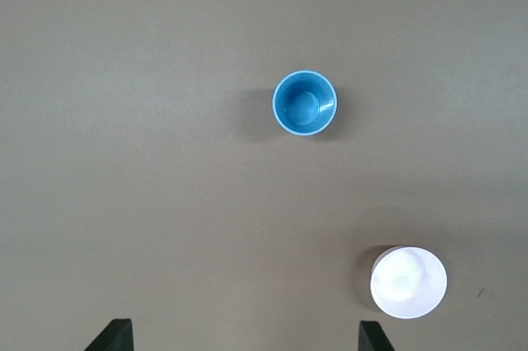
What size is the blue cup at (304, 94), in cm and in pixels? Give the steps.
True size: about 9.0 cm
Edge pixels: (304, 70), (304, 134)
Size in pixels = 134 - 70 = 64 px
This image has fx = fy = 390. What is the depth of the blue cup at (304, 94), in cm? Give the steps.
Distance from the camera = focal length * true size / size in pixels = 390 * 9.0 / 64 = 54.8 cm
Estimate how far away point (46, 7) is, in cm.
59.1
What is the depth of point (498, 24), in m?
0.569
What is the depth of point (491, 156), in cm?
60.0
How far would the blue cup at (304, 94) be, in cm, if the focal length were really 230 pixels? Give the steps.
Distance from the camera = focal length * true size / size in pixels = 230 * 9.0 / 64 = 32.3 cm
